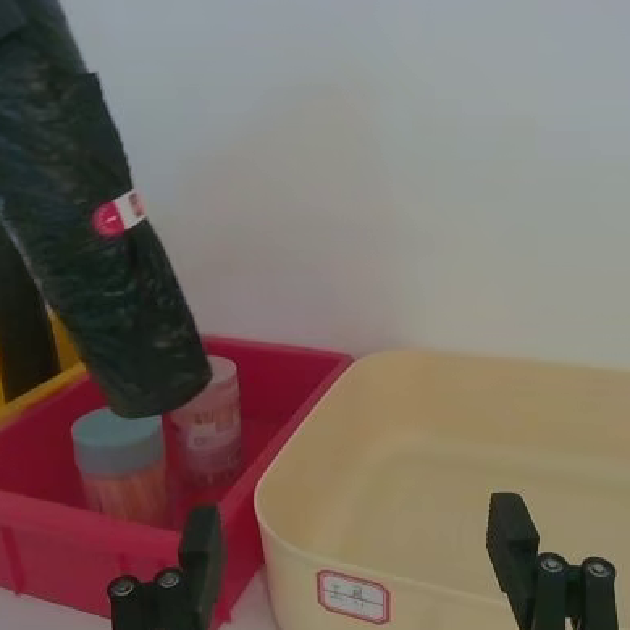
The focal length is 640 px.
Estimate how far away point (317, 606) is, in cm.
27.0
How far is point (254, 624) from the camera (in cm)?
32.1
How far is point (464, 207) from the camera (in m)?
0.431
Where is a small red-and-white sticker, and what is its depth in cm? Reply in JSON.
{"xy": [351, 596], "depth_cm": 25.7}
